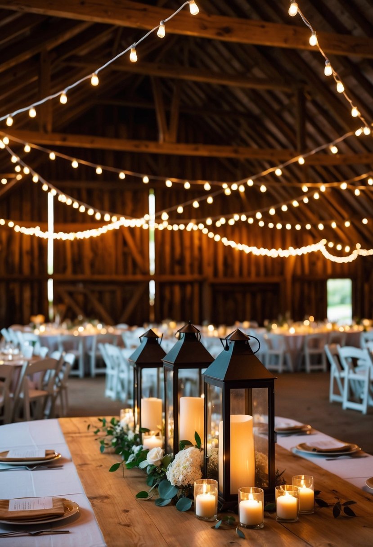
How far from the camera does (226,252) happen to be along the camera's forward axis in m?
17.4

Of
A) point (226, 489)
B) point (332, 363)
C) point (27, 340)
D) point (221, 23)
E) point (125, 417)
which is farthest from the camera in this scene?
point (27, 340)

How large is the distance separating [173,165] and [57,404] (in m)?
9.64

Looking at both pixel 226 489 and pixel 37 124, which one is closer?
pixel 226 489

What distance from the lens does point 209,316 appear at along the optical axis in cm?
1706

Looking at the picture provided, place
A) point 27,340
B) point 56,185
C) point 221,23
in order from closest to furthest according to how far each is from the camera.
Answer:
point 221,23 < point 27,340 < point 56,185

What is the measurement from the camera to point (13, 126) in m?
11.4

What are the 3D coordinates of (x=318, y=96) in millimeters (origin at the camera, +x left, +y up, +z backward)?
(-2613, 3518, -11906)

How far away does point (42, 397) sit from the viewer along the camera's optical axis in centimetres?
733

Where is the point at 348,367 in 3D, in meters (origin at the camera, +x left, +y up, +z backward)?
(-2.31, -1.34, -8.59)

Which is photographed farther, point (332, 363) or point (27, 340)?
point (27, 340)

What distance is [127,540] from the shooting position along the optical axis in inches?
70.3

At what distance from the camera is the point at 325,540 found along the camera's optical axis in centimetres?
177

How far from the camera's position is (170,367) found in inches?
95.7

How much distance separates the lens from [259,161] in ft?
53.6

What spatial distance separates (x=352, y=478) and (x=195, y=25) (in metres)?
5.97

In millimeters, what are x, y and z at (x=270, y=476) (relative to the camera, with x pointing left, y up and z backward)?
(-286, -690, -2045)

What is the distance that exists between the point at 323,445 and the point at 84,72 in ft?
34.4

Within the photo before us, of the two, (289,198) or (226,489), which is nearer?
(226,489)

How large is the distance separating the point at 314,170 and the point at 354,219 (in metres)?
1.78

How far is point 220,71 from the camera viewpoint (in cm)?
1401

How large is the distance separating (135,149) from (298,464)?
8994 millimetres

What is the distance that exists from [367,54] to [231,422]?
7416 mm
